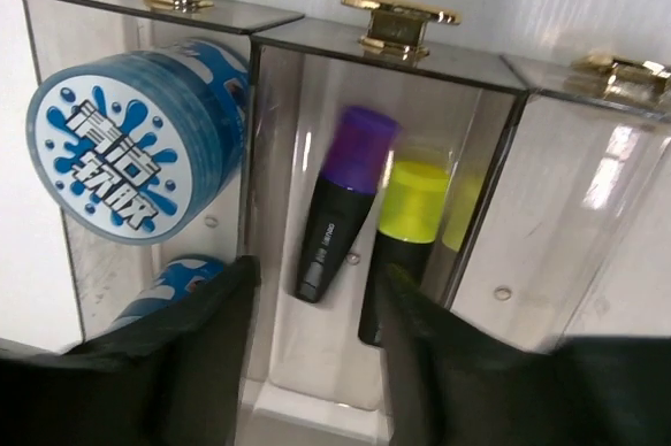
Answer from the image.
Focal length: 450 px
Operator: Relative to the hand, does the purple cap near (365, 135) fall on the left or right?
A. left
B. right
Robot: B
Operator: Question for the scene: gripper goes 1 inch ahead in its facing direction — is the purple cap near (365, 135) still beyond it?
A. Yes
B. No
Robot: A
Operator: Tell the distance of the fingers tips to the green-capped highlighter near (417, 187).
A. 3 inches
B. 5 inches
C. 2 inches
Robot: A
